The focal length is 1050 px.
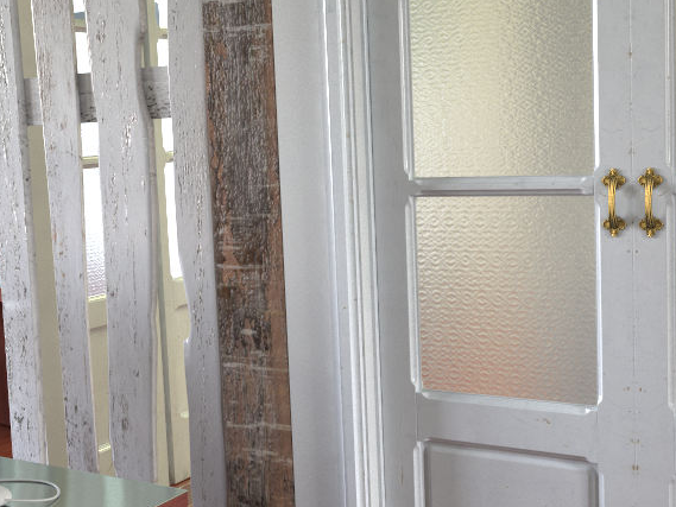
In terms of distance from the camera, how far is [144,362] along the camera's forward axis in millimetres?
2503

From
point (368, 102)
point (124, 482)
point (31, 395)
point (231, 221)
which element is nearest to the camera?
point (124, 482)

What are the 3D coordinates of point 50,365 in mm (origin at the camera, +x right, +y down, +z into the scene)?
(-850, 330, 3091)

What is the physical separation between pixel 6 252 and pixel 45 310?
411mm

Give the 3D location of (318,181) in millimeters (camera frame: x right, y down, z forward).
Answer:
(-39, -148, 2147)

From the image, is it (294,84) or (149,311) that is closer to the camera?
(294,84)

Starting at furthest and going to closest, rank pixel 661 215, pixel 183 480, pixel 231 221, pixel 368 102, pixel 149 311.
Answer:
pixel 183 480, pixel 149 311, pixel 231 221, pixel 368 102, pixel 661 215

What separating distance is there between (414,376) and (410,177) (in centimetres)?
41

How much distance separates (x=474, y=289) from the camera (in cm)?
207

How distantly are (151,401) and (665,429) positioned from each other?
1.20 metres

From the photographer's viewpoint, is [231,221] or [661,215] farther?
[231,221]

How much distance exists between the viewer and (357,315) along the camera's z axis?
2125mm

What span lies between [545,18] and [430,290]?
572mm

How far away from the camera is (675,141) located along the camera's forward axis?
1846mm

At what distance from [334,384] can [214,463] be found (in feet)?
1.42

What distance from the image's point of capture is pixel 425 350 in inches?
84.2

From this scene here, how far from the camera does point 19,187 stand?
2644 millimetres

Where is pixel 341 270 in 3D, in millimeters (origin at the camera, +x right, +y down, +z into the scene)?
(7, 33, 2117)

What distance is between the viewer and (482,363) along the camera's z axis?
2.08 m

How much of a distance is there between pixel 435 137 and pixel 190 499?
78.2 inches

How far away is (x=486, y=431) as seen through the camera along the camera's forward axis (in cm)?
208

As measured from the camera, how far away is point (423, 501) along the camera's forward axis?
86.1 inches

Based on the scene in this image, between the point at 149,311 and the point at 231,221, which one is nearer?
the point at 231,221
